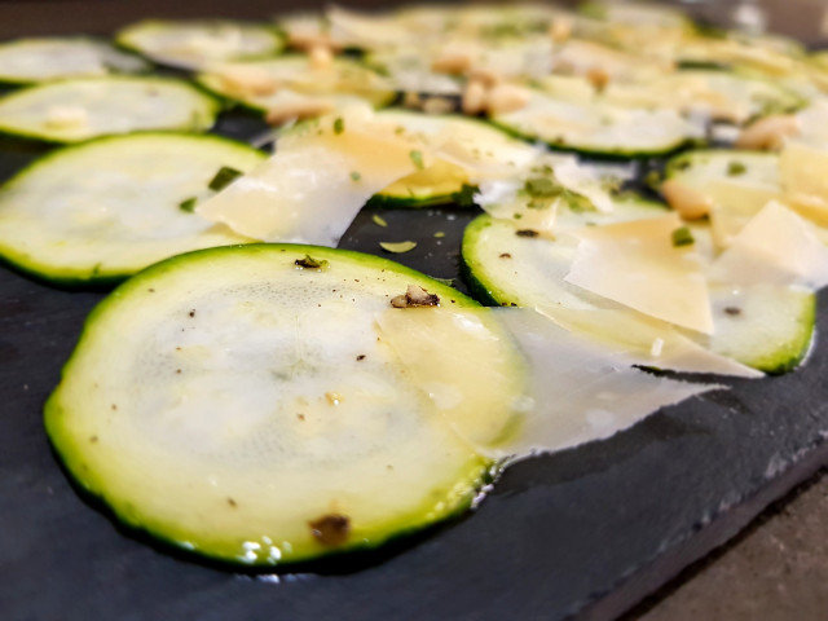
depth to the zucchini slice at x=263, y=408 (centimeters): 11.3
distance from camera to the thin cheese shaving at x=316, y=180 (centimeters): 15.5
Euclidean the thin cheese shaving at x=316, y=180–the toasted pine nut at x=298, y=111 (centimeters): 3.7
distance from camera to the white cheese fragment at x=546, y=391 (centimeters): 11.9
extra camera distance the toasted pine nut at x=298, y=111 compared to the point at x=322, y=166 (centimeters): 3.0
